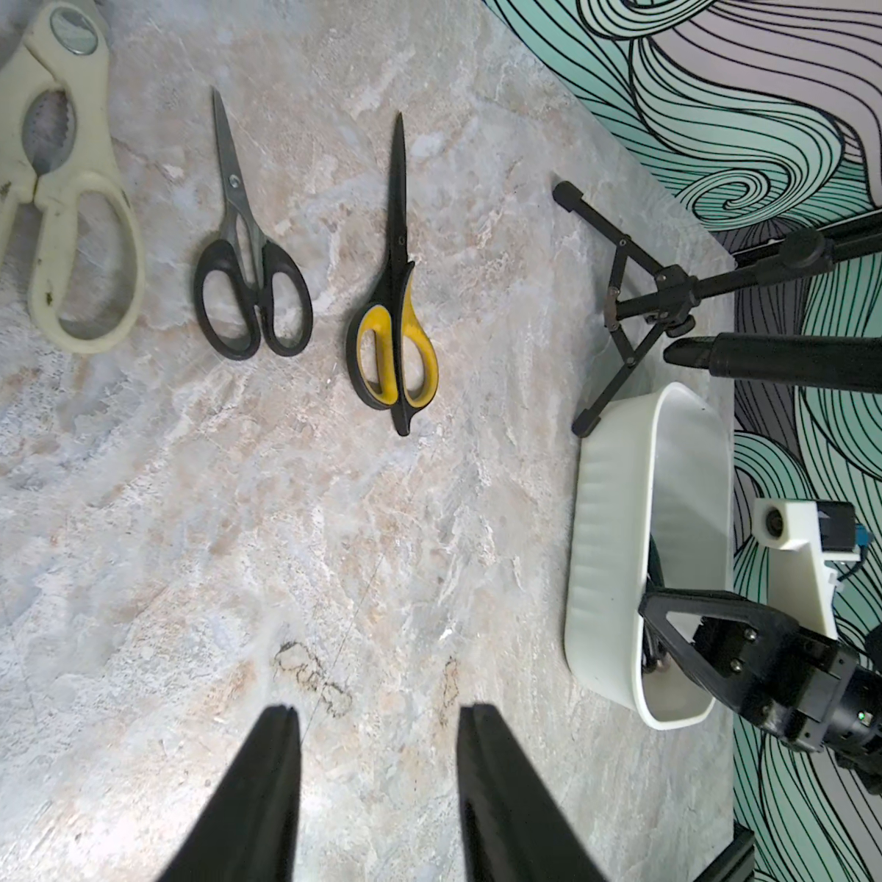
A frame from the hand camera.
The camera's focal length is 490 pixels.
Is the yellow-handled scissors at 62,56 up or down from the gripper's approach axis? Go up.
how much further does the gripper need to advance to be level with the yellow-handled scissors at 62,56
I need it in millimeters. Roughly 165mm ahead of the tips.
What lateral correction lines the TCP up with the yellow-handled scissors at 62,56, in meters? I'd say 0.118m to the left.
